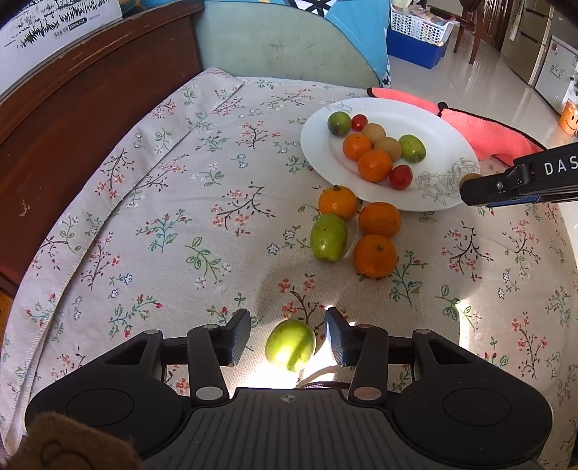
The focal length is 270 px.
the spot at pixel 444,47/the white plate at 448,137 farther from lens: the spot at pixel 444,47
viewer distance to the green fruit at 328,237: 8 inches
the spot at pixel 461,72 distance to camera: 53 inches
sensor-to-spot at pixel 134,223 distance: 9 inches
